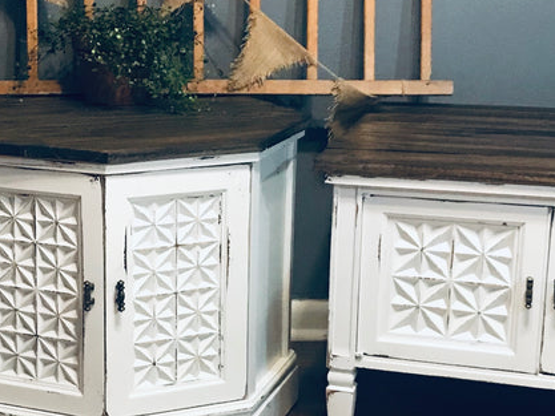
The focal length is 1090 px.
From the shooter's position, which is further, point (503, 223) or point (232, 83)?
point (232, 83)

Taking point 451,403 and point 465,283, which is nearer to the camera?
point 465,283

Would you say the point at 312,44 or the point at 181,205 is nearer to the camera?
the point at 181,205

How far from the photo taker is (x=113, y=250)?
1989 millimetres

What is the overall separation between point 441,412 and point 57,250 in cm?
95

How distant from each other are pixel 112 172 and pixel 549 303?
31.9 inches

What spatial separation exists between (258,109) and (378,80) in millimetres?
403

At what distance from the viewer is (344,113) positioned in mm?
2495

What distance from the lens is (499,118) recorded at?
7.76ft

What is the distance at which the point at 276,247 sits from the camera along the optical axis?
2275 millimetres

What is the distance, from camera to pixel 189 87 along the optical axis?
2430 millimetres

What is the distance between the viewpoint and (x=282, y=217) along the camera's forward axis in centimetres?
230

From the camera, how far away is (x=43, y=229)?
202 centimetres

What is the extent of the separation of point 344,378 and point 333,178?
0.40m

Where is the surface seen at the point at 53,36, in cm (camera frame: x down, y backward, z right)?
(-39, -245, -51)

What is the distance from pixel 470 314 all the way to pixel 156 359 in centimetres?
59

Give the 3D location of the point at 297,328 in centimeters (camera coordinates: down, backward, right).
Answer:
(30, -281, 5)

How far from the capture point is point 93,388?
2.07 m

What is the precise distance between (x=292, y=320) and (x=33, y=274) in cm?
91

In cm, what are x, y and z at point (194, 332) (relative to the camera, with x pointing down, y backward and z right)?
(24, -213, -16)

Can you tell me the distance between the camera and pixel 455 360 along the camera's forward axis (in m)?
2.09
